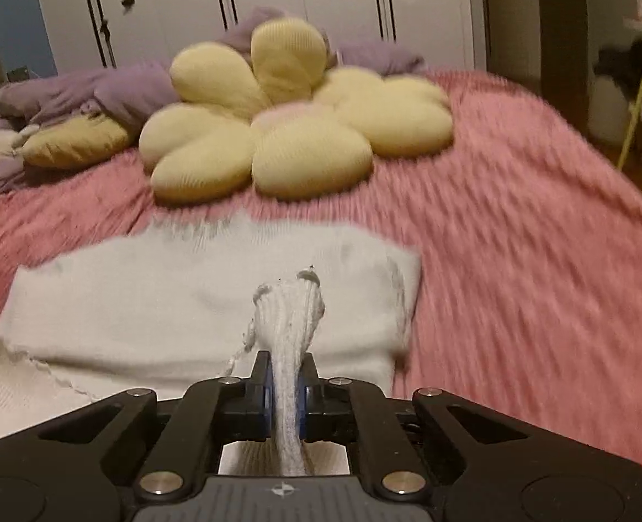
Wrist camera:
sensor-to-yellow flower cushion at x=290, y=127 distance:
53.6cm.
proximity winner pixel x=87, y=164 vs pixel x=542, y=289:
Pixel x=542, y=289.
the fuzzy pink bedspread at x=526, y=233 depth value:
36.1cm.
pixel x=391, y=468 observed depth:
6.1cm.
direct distance the yellow flower cushion at x=290, y=127–the fuzzy pink bedspread at x=526, y=233:
33.2cm.
how much farther pixel x=440, y=205 is than the white knit garment at x=178, y=300:
6.9cm.
distance from camera to pixel x=624, y=163:
150.0cm.
depth to pixel x=446, y=244:
36.0cm.
